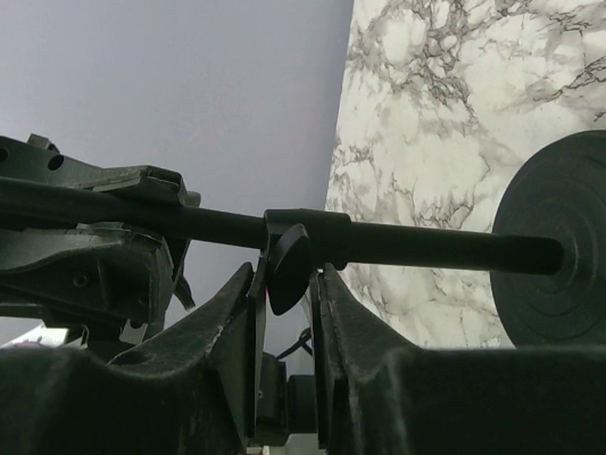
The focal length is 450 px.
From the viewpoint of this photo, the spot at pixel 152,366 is 6.7 centimeters away.
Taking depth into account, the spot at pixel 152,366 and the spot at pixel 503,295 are 20.1 centimeters apart.
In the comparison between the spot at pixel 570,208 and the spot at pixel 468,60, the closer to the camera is the spot at pixel 570,208.
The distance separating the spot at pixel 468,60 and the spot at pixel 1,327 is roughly 73.6 centimeters.
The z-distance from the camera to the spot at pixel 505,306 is 22.1 centimeters.
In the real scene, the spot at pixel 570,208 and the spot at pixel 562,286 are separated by 3.3 centimeters, point to point.
